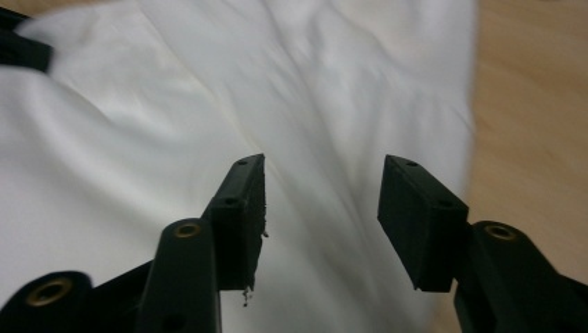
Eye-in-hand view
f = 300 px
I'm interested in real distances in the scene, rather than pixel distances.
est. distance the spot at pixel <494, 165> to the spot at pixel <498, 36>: 112 mm
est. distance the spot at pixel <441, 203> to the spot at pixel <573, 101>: 176 mm
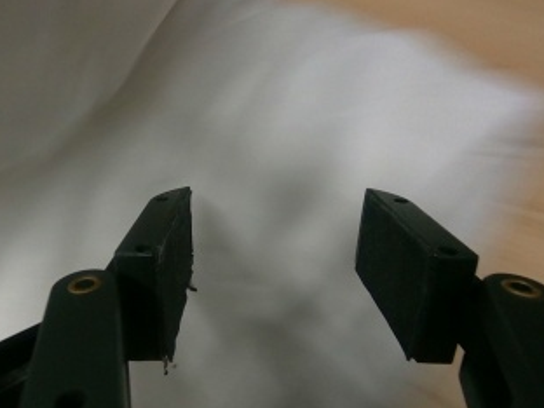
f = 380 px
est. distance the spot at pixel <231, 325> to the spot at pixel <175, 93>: 129 mm
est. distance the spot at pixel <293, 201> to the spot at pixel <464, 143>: 77 mm
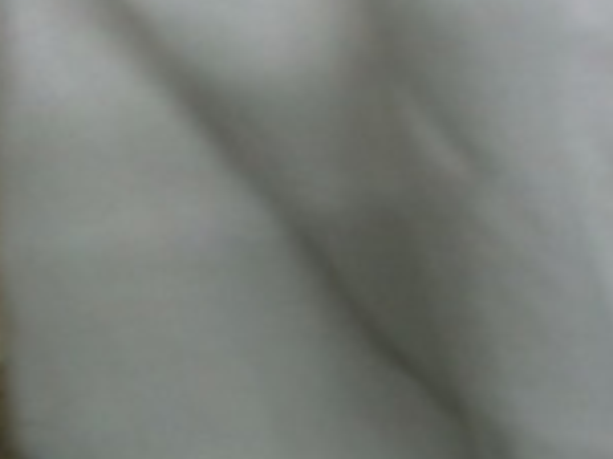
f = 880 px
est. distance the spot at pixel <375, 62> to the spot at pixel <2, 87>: 51 mm
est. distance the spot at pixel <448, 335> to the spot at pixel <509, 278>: 10 mm
